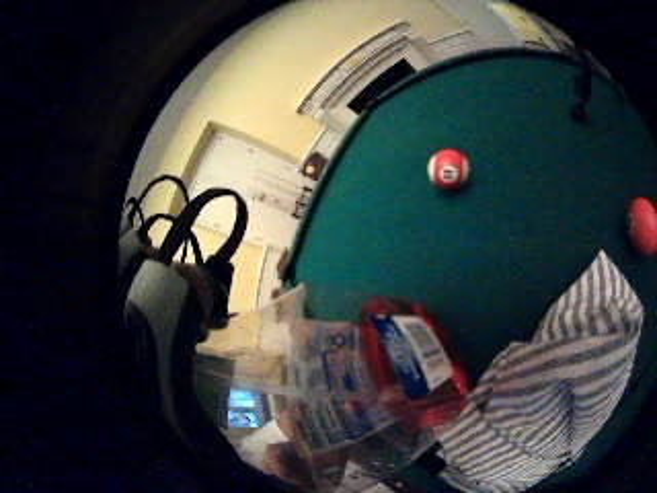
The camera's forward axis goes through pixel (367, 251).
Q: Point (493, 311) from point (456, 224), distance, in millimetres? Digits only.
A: 117
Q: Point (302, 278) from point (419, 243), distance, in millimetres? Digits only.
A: 515
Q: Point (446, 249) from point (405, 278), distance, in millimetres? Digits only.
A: 75
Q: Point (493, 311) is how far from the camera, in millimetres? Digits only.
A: 127
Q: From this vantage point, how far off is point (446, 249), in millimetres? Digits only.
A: 192
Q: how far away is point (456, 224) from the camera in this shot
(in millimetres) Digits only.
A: 189
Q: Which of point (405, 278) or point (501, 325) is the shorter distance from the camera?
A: point (501, 325)
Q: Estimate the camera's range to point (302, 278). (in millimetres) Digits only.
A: 596
